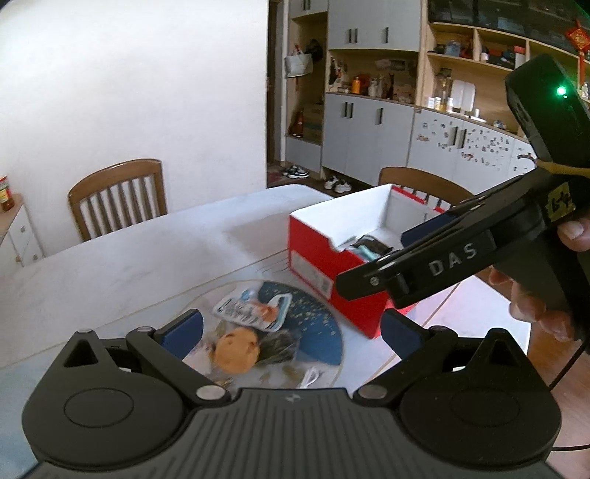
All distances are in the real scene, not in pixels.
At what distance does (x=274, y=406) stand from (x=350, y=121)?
8.724 ft

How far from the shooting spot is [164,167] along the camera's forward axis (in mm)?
1157

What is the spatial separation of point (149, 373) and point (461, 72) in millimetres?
2502

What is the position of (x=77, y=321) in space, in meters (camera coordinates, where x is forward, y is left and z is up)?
(0.332, 0.368, -0.132)

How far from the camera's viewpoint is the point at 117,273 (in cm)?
44.5

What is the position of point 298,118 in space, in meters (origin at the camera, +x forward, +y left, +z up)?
(2.956, -0.018, 1.438)

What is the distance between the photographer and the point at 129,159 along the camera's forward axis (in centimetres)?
103.7

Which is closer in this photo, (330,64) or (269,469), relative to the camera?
(269,469)

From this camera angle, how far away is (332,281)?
39.8 cm

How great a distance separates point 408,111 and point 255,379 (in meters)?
2.21

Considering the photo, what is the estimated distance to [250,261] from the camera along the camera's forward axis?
0.51m

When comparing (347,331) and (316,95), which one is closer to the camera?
(347,331)

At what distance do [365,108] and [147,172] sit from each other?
193.7 centimetres

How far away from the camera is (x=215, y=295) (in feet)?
1.40

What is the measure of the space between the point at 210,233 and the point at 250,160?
0.95 metres

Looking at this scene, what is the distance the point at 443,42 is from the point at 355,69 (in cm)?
105.0

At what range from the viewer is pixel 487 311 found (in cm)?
40.1

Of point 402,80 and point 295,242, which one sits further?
point 402,80

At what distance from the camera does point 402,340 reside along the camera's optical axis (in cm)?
10.6

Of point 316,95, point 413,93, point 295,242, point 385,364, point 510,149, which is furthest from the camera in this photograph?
point 316,95

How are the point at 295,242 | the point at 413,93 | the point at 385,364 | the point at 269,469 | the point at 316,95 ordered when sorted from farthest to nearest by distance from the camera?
the point at 316,95
the point at 413,93
the point at 295,242
the point at 385,364
the point at 269,469

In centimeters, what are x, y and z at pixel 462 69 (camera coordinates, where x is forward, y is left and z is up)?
(156.6, -133.0, 139.7)

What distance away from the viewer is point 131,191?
1047 mm
